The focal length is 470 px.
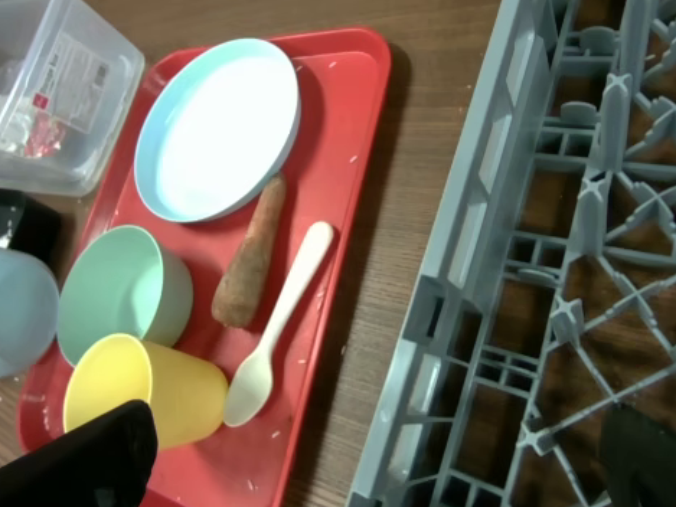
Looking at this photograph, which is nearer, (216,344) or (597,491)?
(597,491)

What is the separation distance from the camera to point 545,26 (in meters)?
0.27

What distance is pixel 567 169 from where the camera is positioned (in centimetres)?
28.0

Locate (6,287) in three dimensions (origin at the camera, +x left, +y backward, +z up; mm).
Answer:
(246, -367, -25)

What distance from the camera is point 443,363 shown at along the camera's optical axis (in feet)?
0.75

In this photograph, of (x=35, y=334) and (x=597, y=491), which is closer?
(x=597, y=491)

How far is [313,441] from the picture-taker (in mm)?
316

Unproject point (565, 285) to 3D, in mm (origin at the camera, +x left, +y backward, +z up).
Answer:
(-131, -257, -19)

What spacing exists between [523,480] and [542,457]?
0.053ft

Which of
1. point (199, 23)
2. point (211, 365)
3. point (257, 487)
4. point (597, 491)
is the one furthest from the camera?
point (199, 23)

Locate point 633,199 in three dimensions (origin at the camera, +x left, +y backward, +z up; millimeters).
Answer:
(-169, -253, 31)

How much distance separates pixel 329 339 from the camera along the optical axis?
0.33m

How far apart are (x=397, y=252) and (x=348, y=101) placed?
14.4 centimetres

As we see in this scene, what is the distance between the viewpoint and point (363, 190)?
0.36 metres

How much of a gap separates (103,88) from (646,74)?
50.0 cm

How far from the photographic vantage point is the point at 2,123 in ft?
1.45

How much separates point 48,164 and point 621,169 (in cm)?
51.0

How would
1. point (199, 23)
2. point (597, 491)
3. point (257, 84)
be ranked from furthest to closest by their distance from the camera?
point (199, 23) > point (257, 84) > point (597, 491)

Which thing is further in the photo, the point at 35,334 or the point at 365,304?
the point at 35,334

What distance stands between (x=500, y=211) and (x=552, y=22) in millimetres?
133

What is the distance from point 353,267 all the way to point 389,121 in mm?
120

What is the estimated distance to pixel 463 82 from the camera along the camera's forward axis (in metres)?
0.34

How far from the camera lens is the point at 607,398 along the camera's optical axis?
8.76 inches
